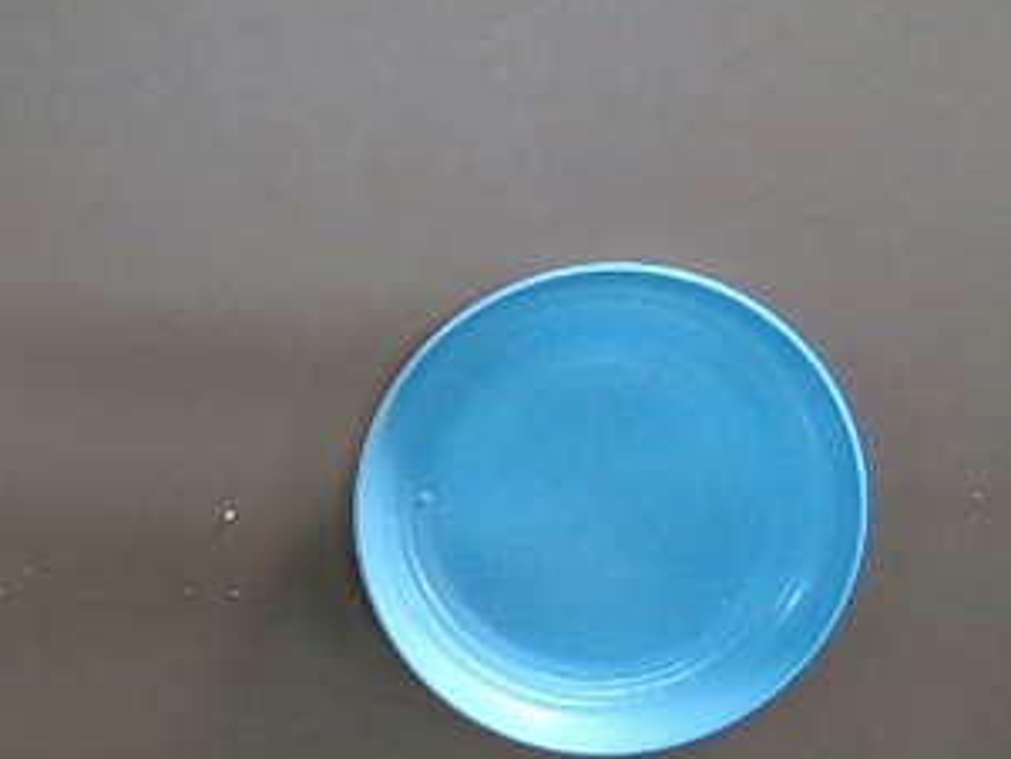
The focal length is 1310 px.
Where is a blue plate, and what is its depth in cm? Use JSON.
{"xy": [612, 498], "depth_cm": 52.1}
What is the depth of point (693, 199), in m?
0.51
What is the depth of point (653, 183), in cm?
50.8
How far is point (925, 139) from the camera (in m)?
0.50
